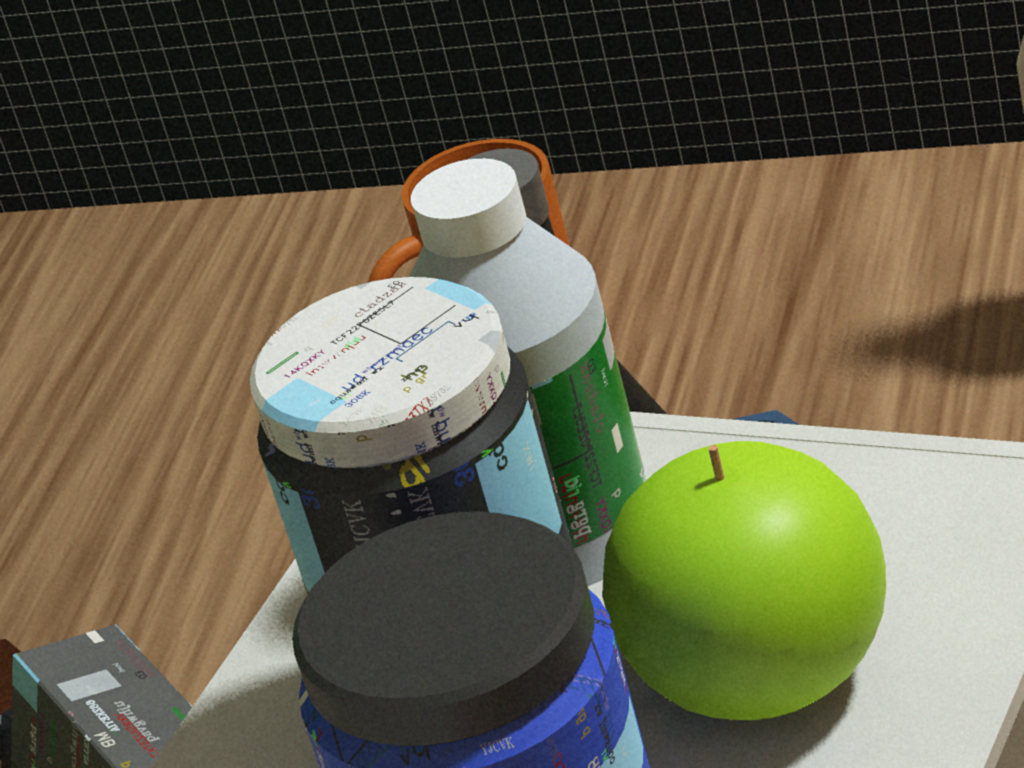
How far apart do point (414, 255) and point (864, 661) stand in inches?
23.39

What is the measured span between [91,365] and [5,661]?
0.392 m

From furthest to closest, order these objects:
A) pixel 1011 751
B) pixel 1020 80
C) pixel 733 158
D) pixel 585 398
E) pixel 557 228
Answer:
pixel 733 158 → pixel 557 228 → pixel 1020 80 → pixel 1011 751 → pixel 585 398

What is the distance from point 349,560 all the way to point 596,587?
0.163 metres

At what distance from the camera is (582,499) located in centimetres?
89.0

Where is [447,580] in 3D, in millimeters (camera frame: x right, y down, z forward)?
(-15, 47, 741)

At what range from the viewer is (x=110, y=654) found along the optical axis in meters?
1.034

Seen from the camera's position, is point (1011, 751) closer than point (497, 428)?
No

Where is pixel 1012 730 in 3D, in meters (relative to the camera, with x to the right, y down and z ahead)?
(0.158, 0.110, 0.980)

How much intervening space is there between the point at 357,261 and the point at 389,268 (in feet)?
0.466

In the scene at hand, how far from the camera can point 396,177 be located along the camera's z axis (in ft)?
6.188

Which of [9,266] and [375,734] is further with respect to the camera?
[9,266]

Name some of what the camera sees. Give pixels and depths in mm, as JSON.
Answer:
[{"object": "jar", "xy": [463, 653], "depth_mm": 718}]

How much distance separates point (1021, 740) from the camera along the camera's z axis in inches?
38.62

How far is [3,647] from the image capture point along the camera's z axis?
3.794 feet

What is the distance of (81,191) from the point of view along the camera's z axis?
6.388ft

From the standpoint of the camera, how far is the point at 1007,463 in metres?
0.909

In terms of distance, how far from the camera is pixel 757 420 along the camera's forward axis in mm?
1336
